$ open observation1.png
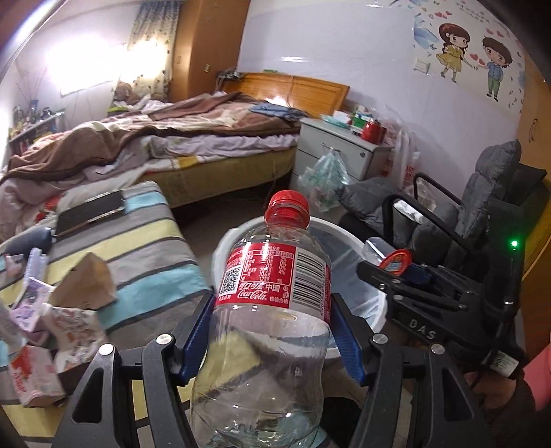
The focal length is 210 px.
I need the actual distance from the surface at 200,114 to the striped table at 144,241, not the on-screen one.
138.5 cm
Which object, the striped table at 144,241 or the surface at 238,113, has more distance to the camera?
The surface at 238,113
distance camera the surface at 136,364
6.2 cm
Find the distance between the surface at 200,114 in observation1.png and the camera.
125.2 cm
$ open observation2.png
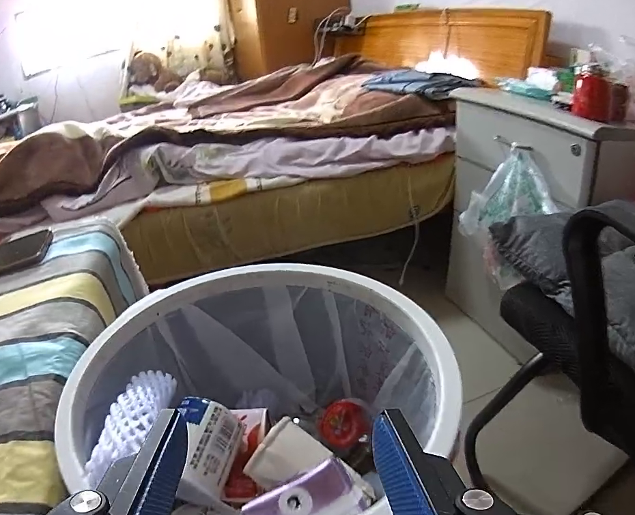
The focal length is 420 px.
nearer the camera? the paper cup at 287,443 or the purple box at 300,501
The purple box
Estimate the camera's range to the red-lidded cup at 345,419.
30.1 cm
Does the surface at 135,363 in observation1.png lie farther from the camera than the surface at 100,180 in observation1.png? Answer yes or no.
No
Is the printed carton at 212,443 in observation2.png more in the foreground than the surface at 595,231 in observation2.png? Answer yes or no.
Yes
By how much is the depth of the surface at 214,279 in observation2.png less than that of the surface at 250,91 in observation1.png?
122.7 cm
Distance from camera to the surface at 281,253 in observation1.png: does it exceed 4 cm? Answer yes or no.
Yes
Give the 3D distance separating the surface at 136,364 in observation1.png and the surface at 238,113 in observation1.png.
132.7 cm
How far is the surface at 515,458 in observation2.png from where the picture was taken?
68.8 cm
